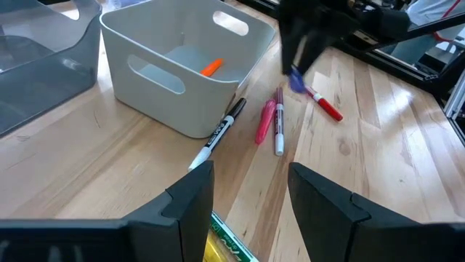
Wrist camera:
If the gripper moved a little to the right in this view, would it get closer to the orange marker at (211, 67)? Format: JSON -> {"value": "no"}
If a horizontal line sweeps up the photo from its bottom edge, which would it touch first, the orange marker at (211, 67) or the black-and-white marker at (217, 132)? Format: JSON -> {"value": "the black-and-white marker"}
